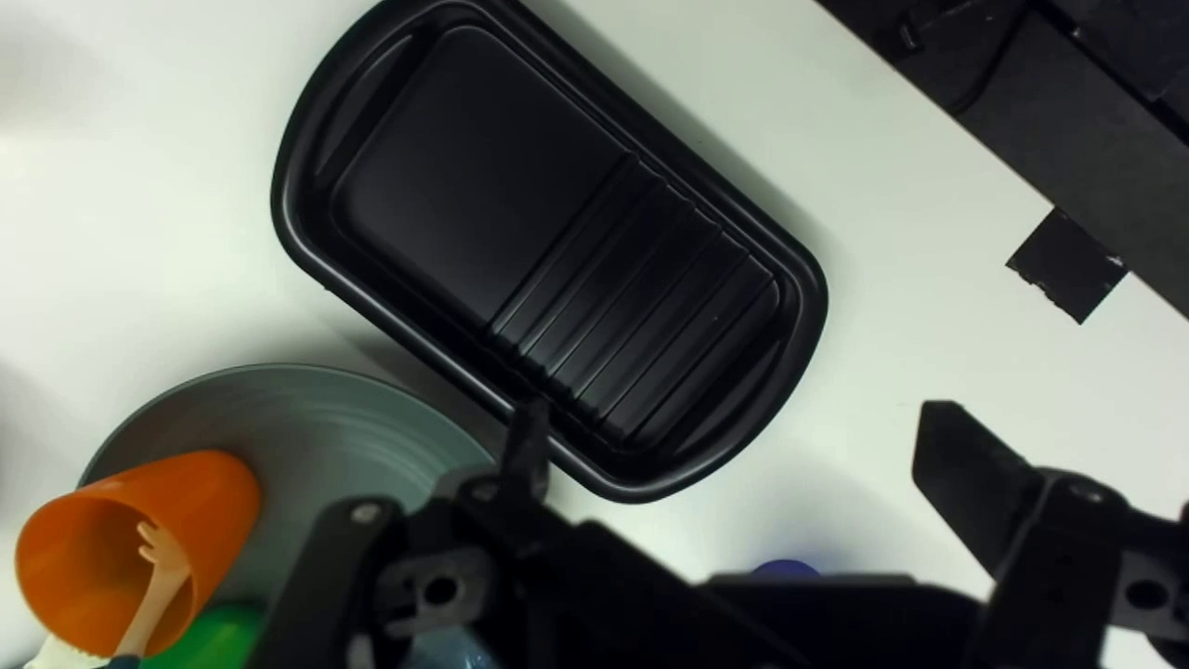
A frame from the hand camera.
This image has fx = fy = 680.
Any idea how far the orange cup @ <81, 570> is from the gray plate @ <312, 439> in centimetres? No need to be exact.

11

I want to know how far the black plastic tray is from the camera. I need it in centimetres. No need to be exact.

34

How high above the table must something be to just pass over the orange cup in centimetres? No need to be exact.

9

